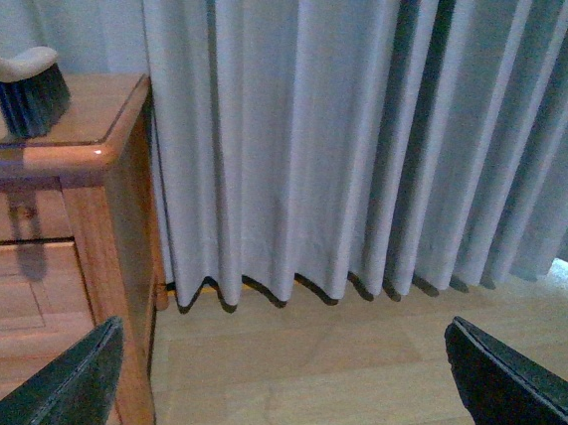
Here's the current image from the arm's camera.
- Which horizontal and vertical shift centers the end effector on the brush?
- 21.8cm left / 0.2cm up
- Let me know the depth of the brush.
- 38.1cm
